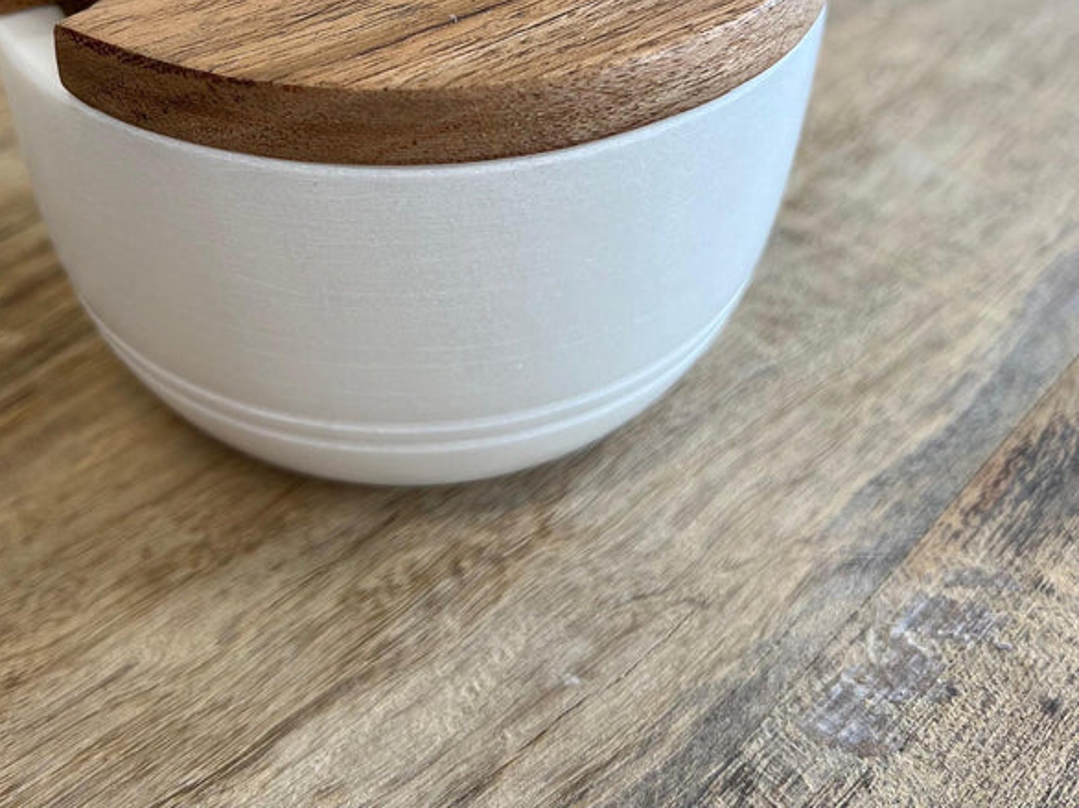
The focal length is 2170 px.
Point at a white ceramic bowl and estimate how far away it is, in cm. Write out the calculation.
Position in the image: (406, 273)
Endpoints: (67, 265), (744, 280)
Apparent span = sqrt((744 - 67)**2 + (280 - 265)**2) = 677 px
Actual span ~ 7.9 cm
Depth = focal length * actual span / apparent span = 2170 * 7.9 / 677 = 25.3 cm
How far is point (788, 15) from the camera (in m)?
0.249
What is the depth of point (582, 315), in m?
0.252
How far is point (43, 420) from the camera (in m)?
0.305
